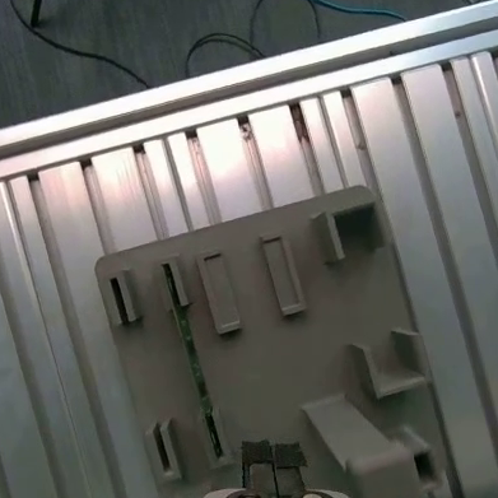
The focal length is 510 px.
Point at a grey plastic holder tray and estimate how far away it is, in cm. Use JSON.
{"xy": [289, 294], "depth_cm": 35.4}
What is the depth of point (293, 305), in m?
0.353
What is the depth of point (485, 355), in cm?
37.2
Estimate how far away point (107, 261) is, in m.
0.360
